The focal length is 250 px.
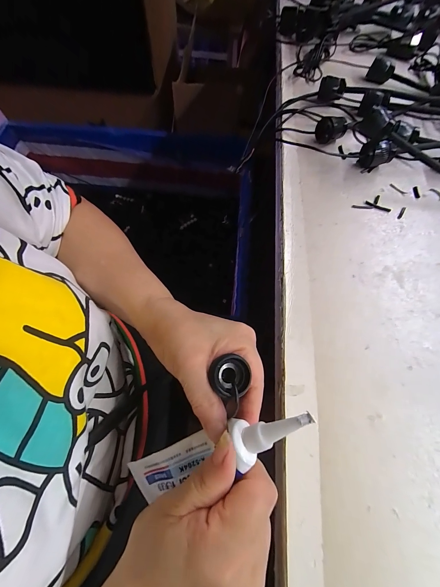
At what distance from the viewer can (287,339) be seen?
220 mm

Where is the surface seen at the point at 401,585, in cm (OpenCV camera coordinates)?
(11.7, 18.9, 15.9)

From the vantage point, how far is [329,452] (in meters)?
0.187

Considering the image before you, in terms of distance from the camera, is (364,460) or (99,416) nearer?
(364,460)

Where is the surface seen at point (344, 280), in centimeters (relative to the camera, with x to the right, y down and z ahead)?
(12.4, -1.3, 24.6)

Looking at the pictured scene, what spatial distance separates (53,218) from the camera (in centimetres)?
24.1

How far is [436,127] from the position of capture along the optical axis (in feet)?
1.129

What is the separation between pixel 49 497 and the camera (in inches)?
6.43

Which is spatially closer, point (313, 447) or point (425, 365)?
point (313, 447)

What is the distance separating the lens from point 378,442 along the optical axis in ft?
0.624

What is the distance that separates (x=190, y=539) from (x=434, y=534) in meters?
0.172

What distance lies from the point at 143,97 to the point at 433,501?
1109mm

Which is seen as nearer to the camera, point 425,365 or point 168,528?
point 168,528

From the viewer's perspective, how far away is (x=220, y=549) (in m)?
0.121

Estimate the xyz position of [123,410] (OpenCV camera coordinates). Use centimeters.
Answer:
(-9.4, 11.4, 23.9)

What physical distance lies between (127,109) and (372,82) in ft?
2.539

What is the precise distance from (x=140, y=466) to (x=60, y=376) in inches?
3.61

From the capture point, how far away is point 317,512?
0.566ft

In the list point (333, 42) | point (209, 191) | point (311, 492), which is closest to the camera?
point (311, 492)

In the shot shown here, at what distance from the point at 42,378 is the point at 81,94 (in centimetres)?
108.5

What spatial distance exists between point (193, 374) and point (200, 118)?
83.5 centimetres

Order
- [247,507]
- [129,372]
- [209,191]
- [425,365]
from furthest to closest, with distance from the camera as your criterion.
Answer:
[209,191]
[129,372]
[425,365]
[247,507]

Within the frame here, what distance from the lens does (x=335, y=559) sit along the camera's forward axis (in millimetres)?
163
